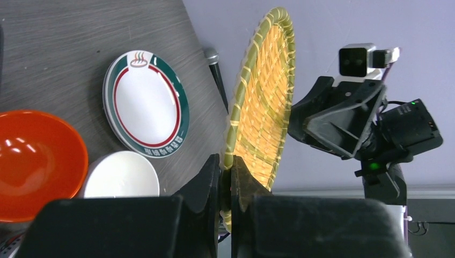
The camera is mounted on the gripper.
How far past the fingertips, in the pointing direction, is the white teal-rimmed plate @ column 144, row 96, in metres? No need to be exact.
About 0.25 metres.

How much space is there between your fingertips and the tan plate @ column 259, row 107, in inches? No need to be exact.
About 3 inches.

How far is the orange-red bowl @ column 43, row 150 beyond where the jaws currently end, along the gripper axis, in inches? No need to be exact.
About 3 inches.

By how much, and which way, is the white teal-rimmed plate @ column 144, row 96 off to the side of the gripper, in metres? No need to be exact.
0.15 metres to the left.

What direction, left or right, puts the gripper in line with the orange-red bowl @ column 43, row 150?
Left.

